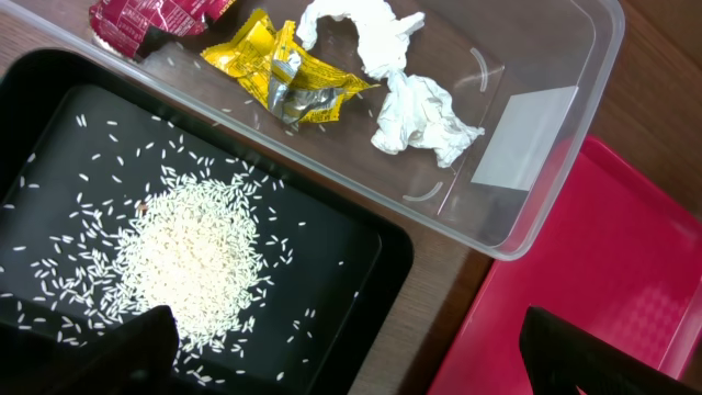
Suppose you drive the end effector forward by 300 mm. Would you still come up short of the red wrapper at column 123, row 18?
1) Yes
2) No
2
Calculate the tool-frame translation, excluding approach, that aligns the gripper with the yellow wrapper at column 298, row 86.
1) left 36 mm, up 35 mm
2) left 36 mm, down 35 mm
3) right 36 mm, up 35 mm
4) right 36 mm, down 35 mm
1
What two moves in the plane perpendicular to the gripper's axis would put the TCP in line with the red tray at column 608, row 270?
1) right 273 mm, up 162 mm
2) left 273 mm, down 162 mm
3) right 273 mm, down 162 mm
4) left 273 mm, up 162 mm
3
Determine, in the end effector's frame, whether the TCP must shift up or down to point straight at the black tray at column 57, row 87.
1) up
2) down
1
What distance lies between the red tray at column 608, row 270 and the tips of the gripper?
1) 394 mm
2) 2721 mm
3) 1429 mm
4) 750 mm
1
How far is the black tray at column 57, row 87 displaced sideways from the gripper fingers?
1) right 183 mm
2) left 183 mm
2
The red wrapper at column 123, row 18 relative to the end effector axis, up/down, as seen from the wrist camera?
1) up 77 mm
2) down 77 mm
1
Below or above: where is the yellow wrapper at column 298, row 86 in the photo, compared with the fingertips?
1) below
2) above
2
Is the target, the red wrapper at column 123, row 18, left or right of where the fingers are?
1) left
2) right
1
